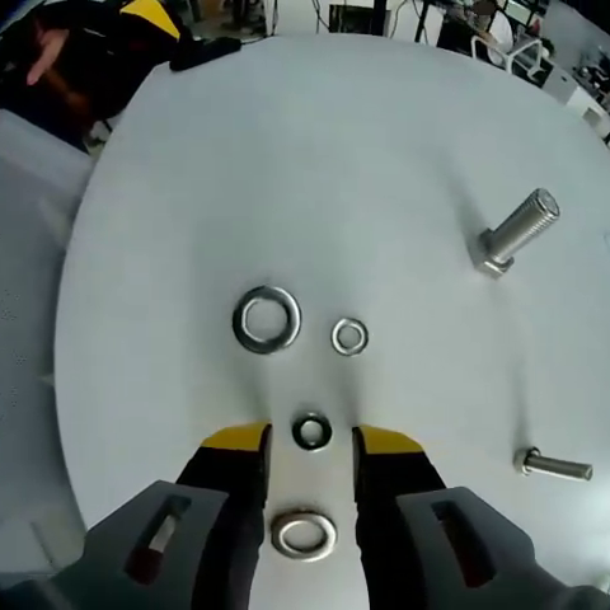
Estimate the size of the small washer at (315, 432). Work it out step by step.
Physical size ≈ 1.8 cm
Edges: (292, 432), (331, 432)
Apparent size = 331 − 292 = 39 px
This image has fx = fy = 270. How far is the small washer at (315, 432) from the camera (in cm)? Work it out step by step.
Depth = focal length × physical size ÷ apparent size = 270 × 1.8 ÷ 39 = 12.5 cm
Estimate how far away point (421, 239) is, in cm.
14.5
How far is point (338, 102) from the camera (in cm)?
18.7
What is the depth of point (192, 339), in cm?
13.2
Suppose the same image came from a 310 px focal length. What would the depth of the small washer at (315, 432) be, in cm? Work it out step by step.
Depth = focal length × physical size ÷ apparent size = 310 × 1.8 ÷ 39 = 14.3 cm
